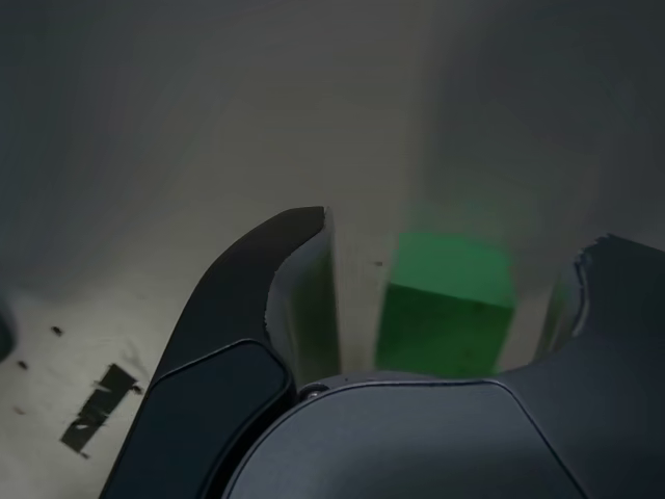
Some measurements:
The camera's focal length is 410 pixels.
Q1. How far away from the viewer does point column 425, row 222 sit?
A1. 15.8 centimeters.

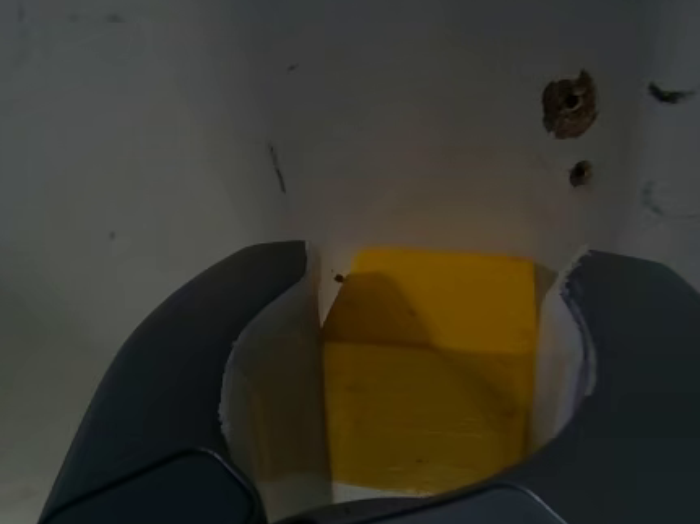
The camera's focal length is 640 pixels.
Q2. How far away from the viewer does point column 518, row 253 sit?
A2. 14.3 centimeters.

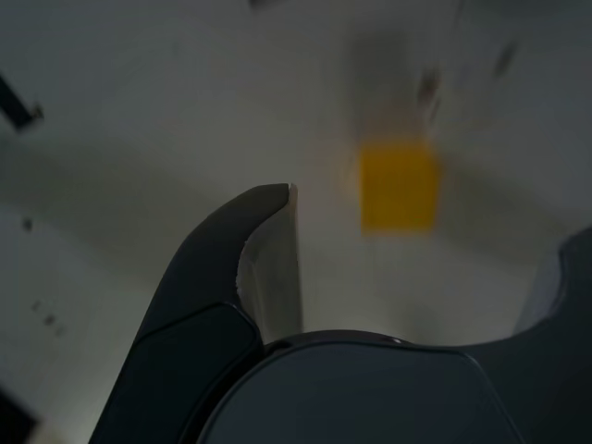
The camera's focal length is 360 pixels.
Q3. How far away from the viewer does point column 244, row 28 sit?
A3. 20.1 centimeters.

